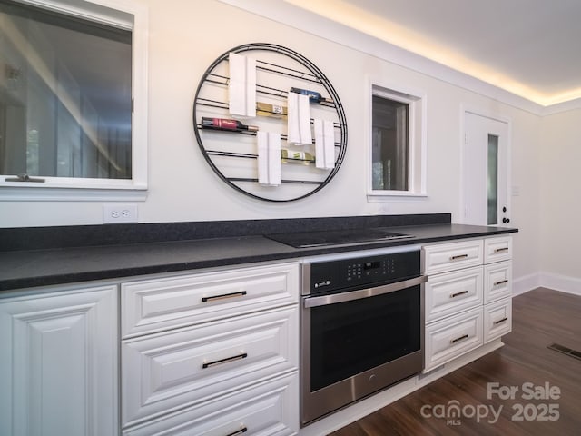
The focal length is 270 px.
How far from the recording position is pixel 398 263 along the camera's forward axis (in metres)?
1.44

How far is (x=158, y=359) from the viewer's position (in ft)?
3.07

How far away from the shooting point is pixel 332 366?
1.29 m

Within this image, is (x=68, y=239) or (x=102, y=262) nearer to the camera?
(x=102, y=262)

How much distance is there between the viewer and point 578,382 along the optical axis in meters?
1.68

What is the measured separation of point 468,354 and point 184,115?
2440 millimetres

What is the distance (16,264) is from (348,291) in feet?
4.18

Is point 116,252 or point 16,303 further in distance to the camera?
point 116,252

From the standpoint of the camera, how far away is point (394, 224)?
2.13 metres

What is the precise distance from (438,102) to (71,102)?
2.70 meters

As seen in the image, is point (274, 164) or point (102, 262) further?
point (274, 164)

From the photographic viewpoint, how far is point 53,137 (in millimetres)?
1239

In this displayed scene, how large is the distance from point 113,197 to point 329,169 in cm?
126

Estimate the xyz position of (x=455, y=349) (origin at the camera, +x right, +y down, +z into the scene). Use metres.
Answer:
(1.07, 0.85, 1.74)

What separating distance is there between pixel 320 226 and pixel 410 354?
0.92 meters

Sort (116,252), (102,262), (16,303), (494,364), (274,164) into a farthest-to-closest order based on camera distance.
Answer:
(494,364)
(274,164)
(116,252)
(102,262)
(16,303)

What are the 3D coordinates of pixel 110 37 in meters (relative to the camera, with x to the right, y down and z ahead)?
(-0.91, -0.91, 1.36)

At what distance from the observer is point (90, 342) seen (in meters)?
0.84

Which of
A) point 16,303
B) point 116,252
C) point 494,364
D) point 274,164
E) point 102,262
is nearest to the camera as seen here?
point 16,303

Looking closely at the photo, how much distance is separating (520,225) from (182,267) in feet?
13.0

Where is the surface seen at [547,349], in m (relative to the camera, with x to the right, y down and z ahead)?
(1.98, 1.01, 2.06)

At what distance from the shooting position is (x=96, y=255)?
1.06m

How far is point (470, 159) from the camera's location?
2.70m
